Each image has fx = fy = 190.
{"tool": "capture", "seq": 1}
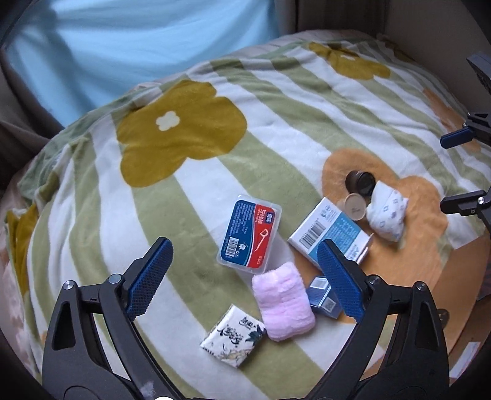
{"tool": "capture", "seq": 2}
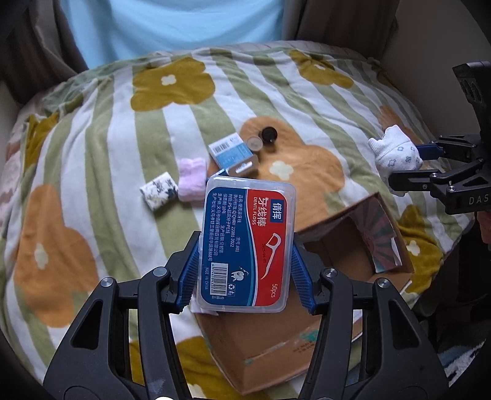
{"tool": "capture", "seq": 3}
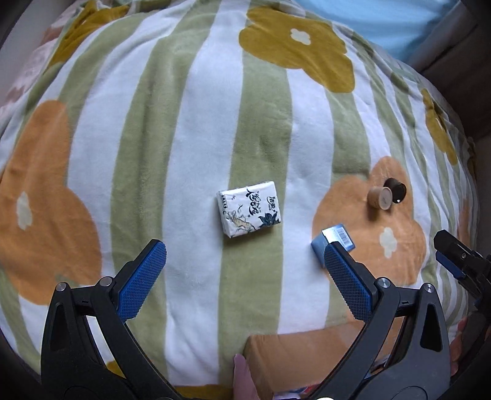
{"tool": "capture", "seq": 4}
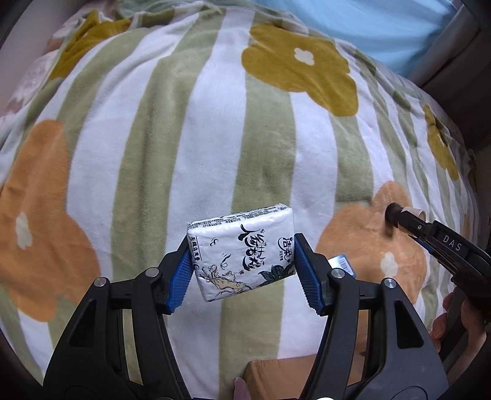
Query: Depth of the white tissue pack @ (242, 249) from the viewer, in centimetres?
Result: Around 10.0 cm.
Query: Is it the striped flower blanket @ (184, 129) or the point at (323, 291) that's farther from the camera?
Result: The striped flower blanket @ (184, 129).
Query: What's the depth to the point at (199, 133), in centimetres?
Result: Around 20.2 cm.
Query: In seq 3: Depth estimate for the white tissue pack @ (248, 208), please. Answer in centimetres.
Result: Around 19.9 cm.
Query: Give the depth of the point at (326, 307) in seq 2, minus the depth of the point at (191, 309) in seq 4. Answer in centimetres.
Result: -11.1 cm.
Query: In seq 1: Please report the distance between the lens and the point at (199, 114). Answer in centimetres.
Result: Around 34.3 cm.
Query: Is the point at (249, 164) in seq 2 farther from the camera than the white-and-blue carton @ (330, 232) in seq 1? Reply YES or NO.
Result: YES.
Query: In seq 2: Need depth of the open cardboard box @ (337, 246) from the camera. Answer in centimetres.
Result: Around 31.8 cm.
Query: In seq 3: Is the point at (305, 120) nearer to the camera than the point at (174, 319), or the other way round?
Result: The point at (174, 319).
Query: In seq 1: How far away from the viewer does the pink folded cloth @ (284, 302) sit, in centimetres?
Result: Around 17.2 cm.
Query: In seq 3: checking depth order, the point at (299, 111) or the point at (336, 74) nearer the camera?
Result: The point at (299, 111).
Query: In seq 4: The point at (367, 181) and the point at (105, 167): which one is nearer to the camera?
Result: The point at (105, 167).
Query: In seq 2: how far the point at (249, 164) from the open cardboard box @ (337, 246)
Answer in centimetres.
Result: Around 23.4 cm.
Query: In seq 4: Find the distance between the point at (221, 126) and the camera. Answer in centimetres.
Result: Around 21.1 cm.
